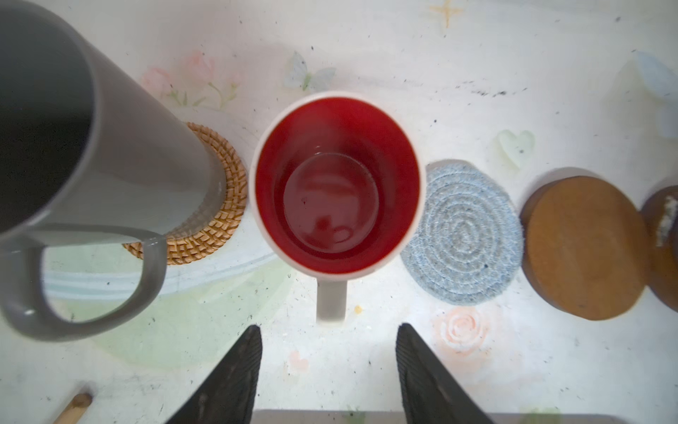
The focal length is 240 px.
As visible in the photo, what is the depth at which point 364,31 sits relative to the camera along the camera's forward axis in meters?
0.22

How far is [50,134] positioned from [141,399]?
0.582 feet

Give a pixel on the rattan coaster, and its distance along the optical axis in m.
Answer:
[236, 185], 0.193 m

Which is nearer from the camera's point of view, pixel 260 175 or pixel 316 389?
pixel 260 175

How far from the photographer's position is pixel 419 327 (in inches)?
7.59

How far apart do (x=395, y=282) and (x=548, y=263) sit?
0.12 m

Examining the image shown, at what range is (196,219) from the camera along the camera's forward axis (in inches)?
6.42

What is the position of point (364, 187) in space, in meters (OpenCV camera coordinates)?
(0.028, -0.013, 0.192)

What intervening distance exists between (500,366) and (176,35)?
378 mm

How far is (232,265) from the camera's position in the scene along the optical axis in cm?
19.0

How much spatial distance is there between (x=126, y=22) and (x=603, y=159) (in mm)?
441

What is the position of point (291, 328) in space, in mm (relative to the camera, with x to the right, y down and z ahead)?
(-31, 91, 187)

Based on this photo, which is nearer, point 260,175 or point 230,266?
point 260,175

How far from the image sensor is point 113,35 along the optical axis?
20.5 centimetres

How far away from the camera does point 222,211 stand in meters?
0.19

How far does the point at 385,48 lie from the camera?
8.57 inches

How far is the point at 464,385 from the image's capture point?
7.48 inches

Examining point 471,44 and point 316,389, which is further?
point 471,44

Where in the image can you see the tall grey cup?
(92, 154)
